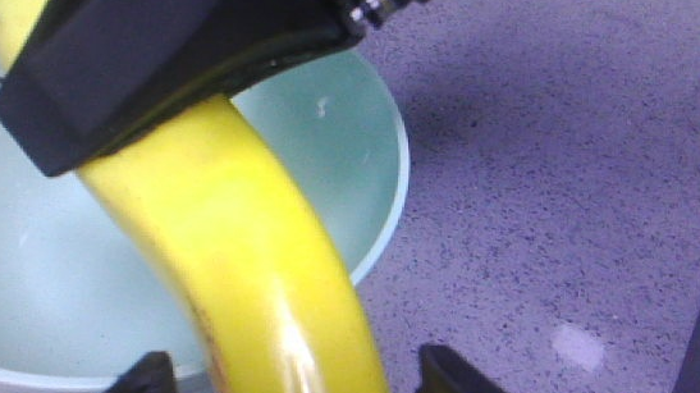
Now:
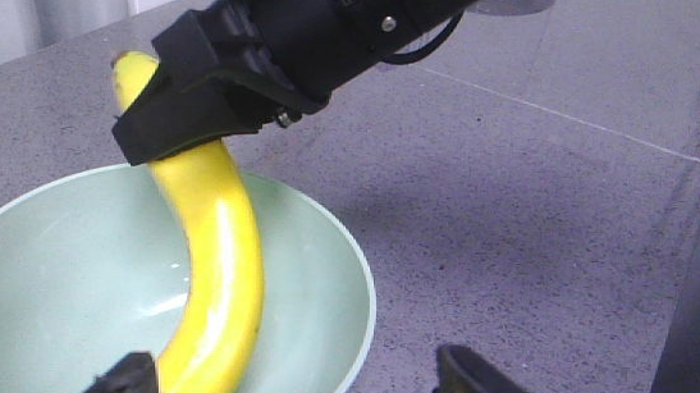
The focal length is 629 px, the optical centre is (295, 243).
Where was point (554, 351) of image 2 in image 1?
[604, 221]
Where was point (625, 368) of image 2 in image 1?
[685, 240]
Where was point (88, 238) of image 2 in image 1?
hidden
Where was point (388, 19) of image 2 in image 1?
moved
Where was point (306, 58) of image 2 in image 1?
moved
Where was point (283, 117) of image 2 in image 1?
moved
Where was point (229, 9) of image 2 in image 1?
moved
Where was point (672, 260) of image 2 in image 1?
out of view
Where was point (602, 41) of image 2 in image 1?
out of view
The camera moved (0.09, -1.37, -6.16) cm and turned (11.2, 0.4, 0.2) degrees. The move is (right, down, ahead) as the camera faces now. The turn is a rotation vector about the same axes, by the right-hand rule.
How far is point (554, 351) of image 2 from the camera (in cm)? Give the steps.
In image 1: (604, 221)
Lens distortion: small
With the camera's turn undone = (604, 221) rotated by (-11.2, -0.4, -0.2) degrees = (602, 344)
Parallax in x = 602 − 554 = 48 px
Pixels from centre = 602 − 295 = 307 px
Depth = (focal length × move right − pixels from centre × move ahead) / parallax = (629 × 0.09 − 307 × (-6.16)) / 48 = (56.61 − (-1891.12)) / 48 = 1947.73 / 48 = 40.6 cm
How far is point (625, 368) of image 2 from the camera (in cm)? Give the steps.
In image 1: (685, 240)
Lens distortion: small
With the camera's turn undone = (685, 240) rotated by (-11.2, -0.4, -0.2) degrees = (686, 363)
Parallax in x = 686 − 625 = 61 px
Pixels from centre = 686 − 295 = 391 px
Depth = (focal length × move right − pixels from centre × move ahead) / parallax = (629 × 0.09 − 391 × (-6.16)) / 61 = (56.61 − (-2408.56)) / 61 = 2465.17 / 61 = 40.4 cm
